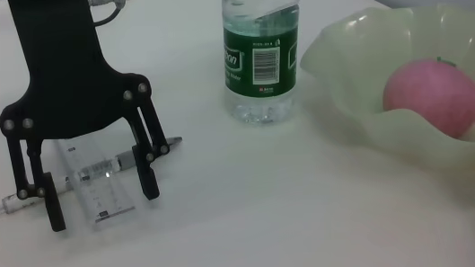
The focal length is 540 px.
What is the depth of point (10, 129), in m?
0.31
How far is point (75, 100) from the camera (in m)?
0.30
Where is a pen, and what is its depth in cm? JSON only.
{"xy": [102, 167], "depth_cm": 39.7}
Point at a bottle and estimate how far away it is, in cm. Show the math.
Position in the image: (260, 12)
Endpoints: (222, 7), (298, 7)
Apparent span = 298 - 222 = 76 px
Real span ≈ 5.8 cm
Depth = focal length * real span / apparent span = 540 * 5.8 / 76 = 41.2 cm
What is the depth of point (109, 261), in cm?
32.9
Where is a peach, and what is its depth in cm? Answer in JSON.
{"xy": [430, 97], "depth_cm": 38.3}
